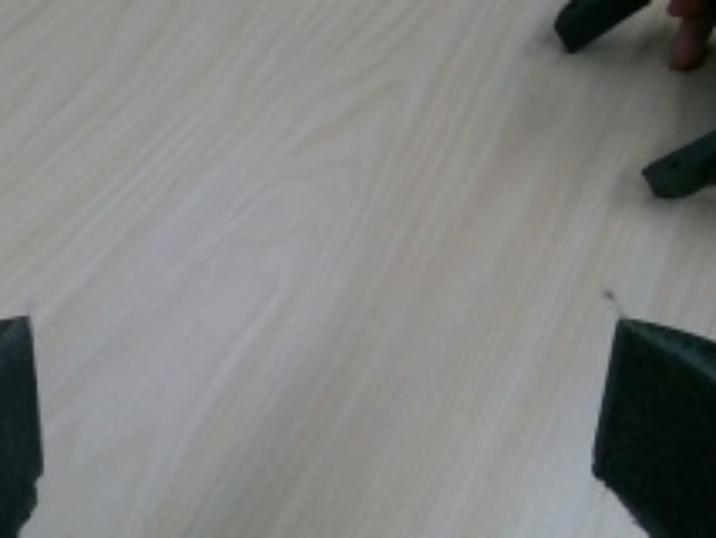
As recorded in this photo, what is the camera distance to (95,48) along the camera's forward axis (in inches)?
12.75

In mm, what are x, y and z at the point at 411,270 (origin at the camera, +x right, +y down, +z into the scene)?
(19, 1, 283)

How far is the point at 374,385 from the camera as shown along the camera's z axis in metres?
0.25

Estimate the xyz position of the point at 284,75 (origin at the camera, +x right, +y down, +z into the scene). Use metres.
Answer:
(-0.035, -0.087, 0.334)

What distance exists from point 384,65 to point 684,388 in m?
0.29

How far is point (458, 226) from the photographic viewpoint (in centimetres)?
30.0

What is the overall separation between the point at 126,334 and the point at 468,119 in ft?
0.59

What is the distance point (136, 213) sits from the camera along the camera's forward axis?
0.28 meters

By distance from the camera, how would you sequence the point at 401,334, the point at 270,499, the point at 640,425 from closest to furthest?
the point at 640,425
the point at 270,499
the point at 401,334

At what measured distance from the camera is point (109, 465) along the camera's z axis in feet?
0.71

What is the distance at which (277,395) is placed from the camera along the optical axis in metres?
0.24

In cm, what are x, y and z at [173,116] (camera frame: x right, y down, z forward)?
(-8.0, -6.5, 30.8)

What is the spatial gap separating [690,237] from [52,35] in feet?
0.95

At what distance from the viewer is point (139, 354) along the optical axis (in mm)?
241

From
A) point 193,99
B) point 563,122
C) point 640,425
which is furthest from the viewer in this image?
point 563,122

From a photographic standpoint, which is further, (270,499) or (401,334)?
(401,334)

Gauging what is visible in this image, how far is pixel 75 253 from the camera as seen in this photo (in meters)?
0.26

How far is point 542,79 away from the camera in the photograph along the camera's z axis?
0.36m

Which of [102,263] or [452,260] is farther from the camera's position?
[452,260]

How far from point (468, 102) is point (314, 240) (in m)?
0.11

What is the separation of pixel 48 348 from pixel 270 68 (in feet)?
0.55

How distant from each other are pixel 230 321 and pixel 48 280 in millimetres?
67

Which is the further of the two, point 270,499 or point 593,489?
point 593,489
